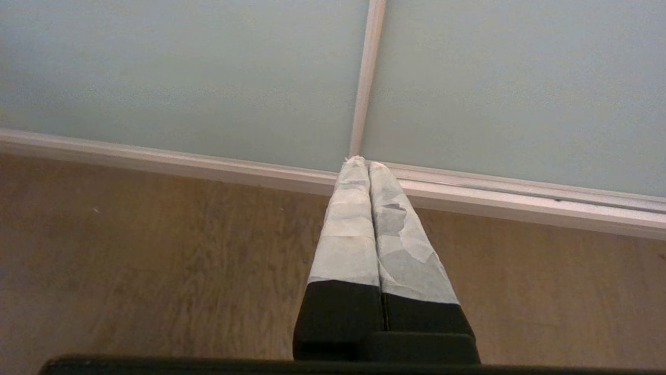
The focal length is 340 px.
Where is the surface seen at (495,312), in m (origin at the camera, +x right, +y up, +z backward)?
(0.315, -0.241, -0.649)

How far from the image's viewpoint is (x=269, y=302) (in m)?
0.64

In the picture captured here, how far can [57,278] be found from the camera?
0.66 m

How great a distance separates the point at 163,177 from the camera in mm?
764

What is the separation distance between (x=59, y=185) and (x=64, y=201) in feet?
0.17

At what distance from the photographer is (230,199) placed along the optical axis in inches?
29.02

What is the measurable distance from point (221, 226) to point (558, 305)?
0.70m

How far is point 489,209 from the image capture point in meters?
0.73

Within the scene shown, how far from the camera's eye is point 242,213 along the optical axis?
2.368ft

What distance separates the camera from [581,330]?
636 mm

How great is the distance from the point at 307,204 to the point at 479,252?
37.8 cm

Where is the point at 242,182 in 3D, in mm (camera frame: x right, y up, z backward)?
(-203, 14, -750)

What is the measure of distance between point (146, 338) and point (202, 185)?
1.049ft

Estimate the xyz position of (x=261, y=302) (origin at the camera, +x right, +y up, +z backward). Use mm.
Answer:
(-138, -218, -641)

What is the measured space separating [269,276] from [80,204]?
1.528 feet

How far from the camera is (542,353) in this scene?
61.5cm

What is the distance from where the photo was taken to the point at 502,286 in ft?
2.21

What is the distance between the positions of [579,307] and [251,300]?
0.65 m
